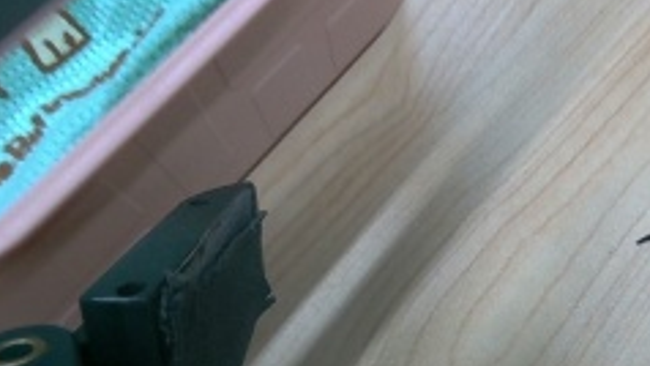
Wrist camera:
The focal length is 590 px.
The distance between the lens and the teal cloth located at column 116, row 36 is 6.6 inches.
Between pixel column 383, row 124 and pixel column 200, row 206, the lens is nearest to pixel column 200, row 206.
A string stretched from pixel column 200, row 206 to the teal cloth located at column 116, row 36 would measure 3.5 inches.
The depth of pixel column 219, row 12 is 4.4 inches.
Looking through the camera, pixel column 203, row 230 is about 3.5 inches away.
For pixel column 151, row 356 versus pixel column 326, row 129, the deeper object is pixel column 326, row 129.
The camera is separated from pixel column 184, row 132 by 4.9 inches.
distance from pixel column 219, row 12 to pixel column 326, row 129 is roughly 2.1 inches
